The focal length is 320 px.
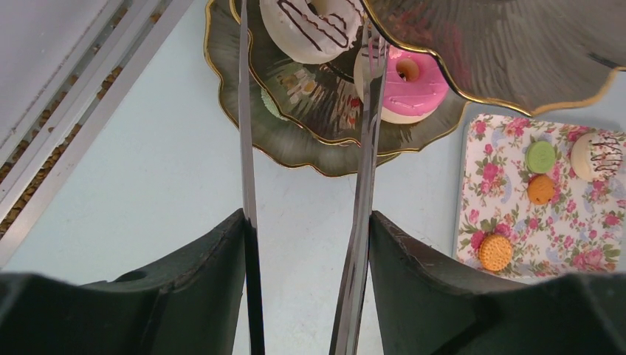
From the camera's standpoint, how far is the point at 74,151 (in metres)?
0.302

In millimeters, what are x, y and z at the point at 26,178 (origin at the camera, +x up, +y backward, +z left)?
(0, -300, 275)

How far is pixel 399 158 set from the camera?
38.7cm

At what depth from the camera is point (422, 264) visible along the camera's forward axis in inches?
3.34

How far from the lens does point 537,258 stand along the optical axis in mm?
452

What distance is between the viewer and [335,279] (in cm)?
37.5

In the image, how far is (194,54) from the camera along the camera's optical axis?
32.0 centimetres

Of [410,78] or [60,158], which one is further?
[60,158]

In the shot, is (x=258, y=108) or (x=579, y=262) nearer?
(x=258, y=108)

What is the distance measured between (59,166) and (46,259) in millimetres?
88

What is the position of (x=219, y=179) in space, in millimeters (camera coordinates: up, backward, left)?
(-1, -334, 101)

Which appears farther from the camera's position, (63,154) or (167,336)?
(63,154)

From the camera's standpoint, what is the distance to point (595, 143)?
1.415 ft

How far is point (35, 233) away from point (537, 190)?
589 mm

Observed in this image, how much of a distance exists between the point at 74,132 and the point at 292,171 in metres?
0.217

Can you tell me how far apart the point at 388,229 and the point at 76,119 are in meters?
0.329

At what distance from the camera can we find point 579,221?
46.8cm

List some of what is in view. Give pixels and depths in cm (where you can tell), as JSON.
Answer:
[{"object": "pink donut", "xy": [410, 81], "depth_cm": 21.7}, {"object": "dark three-tier stand", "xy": [295, 140], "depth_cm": 32.4}, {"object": "white chocolate-striped donut", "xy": [310, 26]}]
